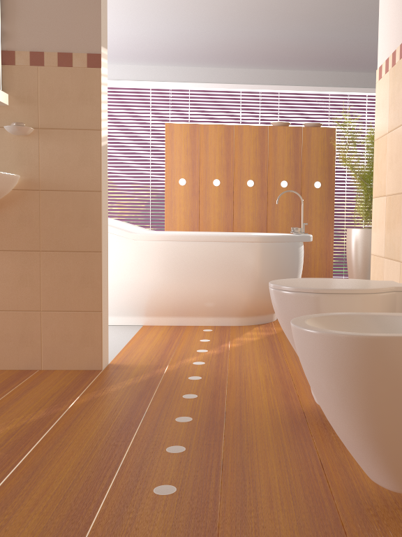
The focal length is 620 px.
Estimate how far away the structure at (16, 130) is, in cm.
265.0
